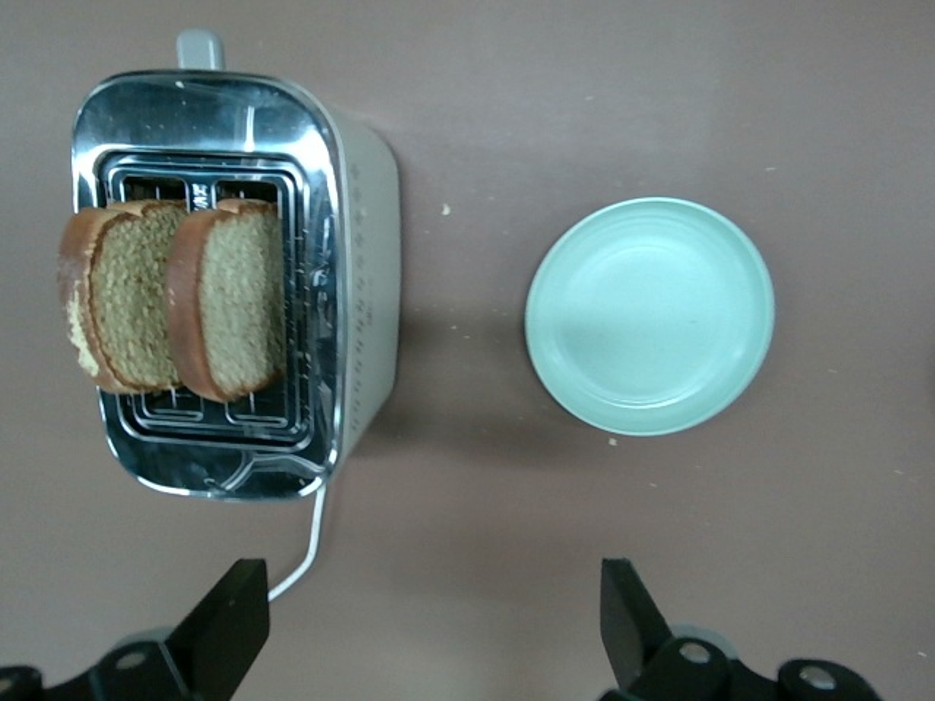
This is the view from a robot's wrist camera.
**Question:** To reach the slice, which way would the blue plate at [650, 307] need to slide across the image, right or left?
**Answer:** Left

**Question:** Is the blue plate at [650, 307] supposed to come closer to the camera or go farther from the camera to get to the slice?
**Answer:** Closer

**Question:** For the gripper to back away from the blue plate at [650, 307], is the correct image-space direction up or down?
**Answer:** Down

